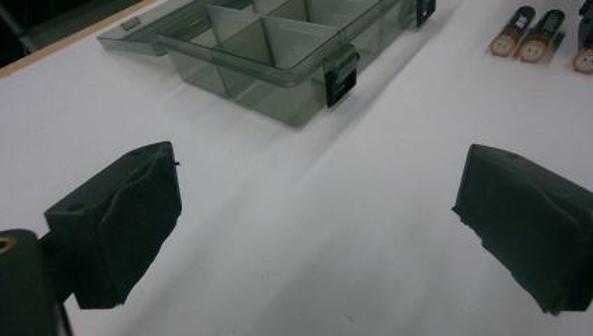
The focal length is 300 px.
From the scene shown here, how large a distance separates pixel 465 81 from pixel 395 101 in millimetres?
48

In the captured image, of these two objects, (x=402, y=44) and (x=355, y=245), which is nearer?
(x=355, y=245)

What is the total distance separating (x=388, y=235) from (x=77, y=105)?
0.264 metres

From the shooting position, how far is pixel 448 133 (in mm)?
168

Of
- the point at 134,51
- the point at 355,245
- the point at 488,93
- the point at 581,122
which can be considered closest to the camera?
the point at 355,245

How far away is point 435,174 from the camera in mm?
151

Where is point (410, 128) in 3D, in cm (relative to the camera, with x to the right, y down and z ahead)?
(6.6, -2.3, 17.5)

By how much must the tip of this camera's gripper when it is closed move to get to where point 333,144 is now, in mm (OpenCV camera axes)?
(12, -15, 64)

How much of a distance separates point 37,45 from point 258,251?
170.7 cm

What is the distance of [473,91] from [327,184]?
0.373ft

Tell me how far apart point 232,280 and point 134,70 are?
9.19 inches

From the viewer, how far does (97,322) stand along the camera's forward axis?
12.7 centimetres

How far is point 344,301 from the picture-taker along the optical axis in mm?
118

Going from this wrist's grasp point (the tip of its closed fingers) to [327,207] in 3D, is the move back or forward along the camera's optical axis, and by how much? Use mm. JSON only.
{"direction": "forward", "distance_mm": 36}

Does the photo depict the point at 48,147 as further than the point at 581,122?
Yes

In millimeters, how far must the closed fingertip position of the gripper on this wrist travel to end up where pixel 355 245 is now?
42

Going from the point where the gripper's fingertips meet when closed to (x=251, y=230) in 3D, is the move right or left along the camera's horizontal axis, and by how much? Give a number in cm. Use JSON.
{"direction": "left", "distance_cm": 3.2}

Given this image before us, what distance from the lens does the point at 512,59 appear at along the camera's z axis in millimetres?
204

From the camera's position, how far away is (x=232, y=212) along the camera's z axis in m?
0.155

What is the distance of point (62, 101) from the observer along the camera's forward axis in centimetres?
25.8

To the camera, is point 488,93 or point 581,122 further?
point 488,93

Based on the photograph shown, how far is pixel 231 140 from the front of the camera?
191 millimetres

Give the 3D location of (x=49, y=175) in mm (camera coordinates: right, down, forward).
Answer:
(-160, 5, 195)

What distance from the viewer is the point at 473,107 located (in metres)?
0.179

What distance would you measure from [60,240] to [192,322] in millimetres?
77

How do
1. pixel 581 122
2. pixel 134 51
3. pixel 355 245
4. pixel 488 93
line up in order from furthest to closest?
1. pixel 134 51
2. pixel 488 93
3. pixel 581 122
4. pixel 355 245

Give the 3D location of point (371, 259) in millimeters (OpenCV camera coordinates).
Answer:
(32, 38, 128)
